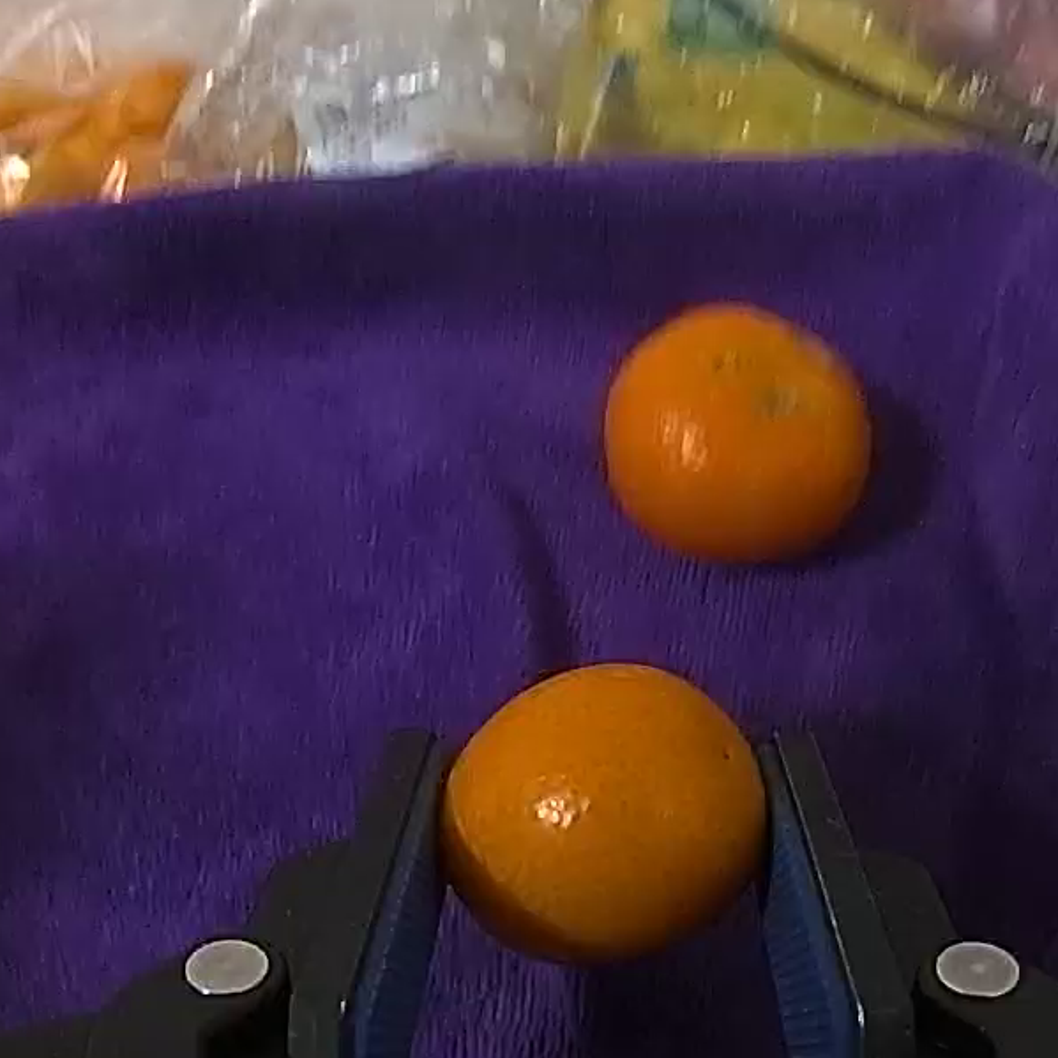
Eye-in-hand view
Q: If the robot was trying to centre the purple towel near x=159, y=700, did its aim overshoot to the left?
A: No.
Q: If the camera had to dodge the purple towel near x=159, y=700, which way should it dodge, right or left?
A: Right.
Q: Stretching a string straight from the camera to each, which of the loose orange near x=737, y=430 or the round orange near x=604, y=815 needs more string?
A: The loose orange.
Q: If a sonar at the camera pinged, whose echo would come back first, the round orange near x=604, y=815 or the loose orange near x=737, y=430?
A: The round orange.
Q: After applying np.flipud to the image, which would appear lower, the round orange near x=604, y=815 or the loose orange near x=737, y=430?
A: The loose orange.
